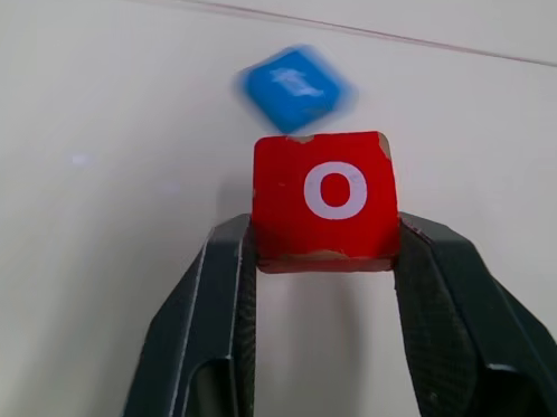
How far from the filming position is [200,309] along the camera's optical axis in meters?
0.067

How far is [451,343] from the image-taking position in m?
0.068

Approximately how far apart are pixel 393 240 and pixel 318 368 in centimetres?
3.6

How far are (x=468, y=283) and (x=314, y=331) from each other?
0.048 metres

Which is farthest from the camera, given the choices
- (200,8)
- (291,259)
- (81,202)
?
(200,8)

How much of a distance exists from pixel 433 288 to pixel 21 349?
0.337 ft

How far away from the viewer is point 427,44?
0.608 feet

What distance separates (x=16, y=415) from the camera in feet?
0.338

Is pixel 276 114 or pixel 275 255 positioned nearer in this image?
pixel 275 255

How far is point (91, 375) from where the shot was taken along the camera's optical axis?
108 millimetres

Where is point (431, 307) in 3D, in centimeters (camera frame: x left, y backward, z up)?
(-2.5, -7.5, -1.7)

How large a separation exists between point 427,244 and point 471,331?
0.020 metres

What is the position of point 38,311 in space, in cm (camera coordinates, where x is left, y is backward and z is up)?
(6.6, -11.6, -2.8)

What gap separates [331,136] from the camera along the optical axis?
0.104m

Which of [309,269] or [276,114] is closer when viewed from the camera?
[309,269]

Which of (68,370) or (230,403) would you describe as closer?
(230,403)

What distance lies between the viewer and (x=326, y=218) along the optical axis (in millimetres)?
97

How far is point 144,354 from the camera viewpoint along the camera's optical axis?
2.43 inches

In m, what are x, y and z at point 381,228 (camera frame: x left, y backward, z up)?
(-0.022, -0.095, -0.004)

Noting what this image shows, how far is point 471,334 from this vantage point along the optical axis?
6.4cm

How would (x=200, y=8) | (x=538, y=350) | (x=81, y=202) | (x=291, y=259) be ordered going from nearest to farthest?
(x=538, y=350) → (x=291, y=259) → (x=81, y=202) → (x=200, y=8)
